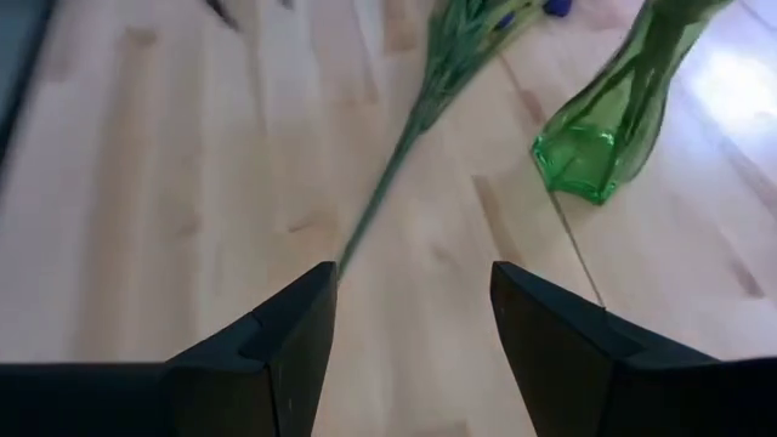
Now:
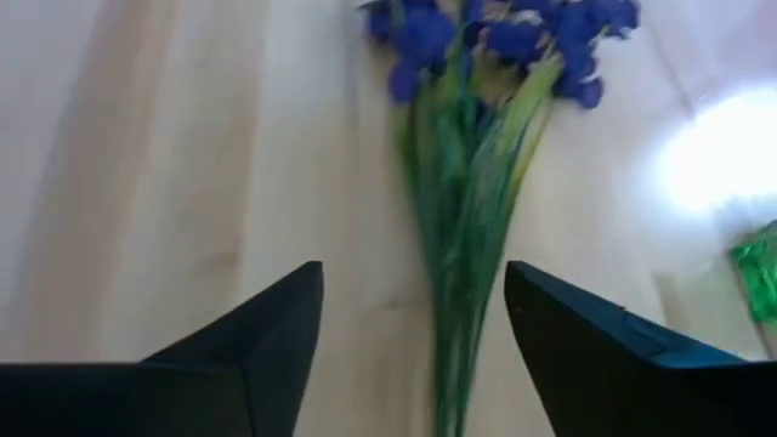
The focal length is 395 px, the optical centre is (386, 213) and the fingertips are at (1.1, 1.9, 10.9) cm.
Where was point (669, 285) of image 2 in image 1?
[484, 183]
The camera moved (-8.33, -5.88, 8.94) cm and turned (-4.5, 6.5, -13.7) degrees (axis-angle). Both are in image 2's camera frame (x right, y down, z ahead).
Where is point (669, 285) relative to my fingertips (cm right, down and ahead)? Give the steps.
Match in image 1: (484, 183)
Lens distortion: small
With the camera's turn undone = (484, 183) rotated by (4.5, -6.5, 13.7) degrees = (446, 171)
Shift in x = 446 − 669 = -223 px
Pixels from centre = 446 − 386 = 60 px
Depth = (focal length × move right − pixels from centre × move ahead) / shift = (395 × (-8.33) − 60 × 8.94) / (-223) = (-3290.35 − 536.4) / (-223) = -3826.75 / (-223) = 17.2 cm
Right of the camera ≈ 12.5 cm
Down from the camera ≈ 3.2 cm
From the fingertips = (right, down, depth) − fingertips = (12.5, 3.2, 17.2) − (1.1, 1.9, 10.9) = (11.4, 1.3, 6.3) cm
Between the fingers? no
